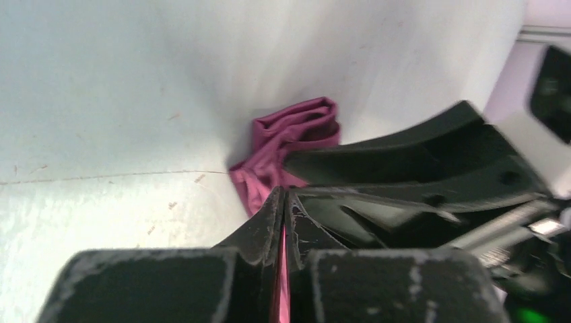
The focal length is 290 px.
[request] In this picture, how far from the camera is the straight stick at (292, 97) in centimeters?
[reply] Not in frame
[request] what depth is point (373, 51) at
Answer in centimeters.
[reply] 23.4
[request] quick q: point (75, 96) under 4 centimeters from the cam? Answer yes or no.
[reply] No
